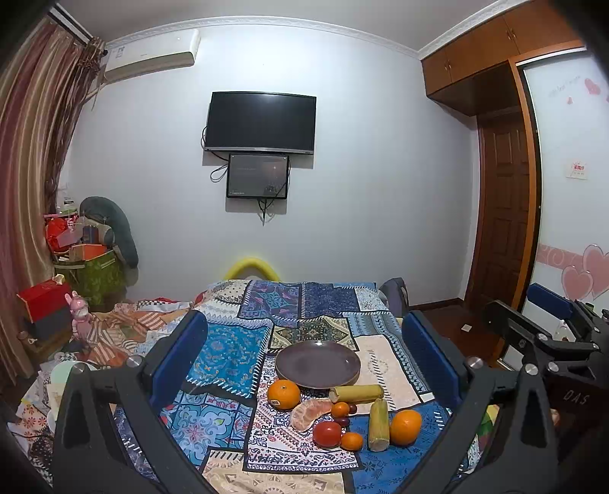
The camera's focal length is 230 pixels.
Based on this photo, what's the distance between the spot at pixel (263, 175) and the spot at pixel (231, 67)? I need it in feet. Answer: Somewhere around 3.0 feet.
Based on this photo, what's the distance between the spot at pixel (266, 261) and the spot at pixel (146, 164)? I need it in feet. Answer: Somewhere around 3.7 feet.
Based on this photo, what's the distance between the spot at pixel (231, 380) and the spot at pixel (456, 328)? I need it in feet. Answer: Somewhere around 6.4 feet.
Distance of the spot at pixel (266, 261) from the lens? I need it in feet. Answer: Depth: 5.2 feet.
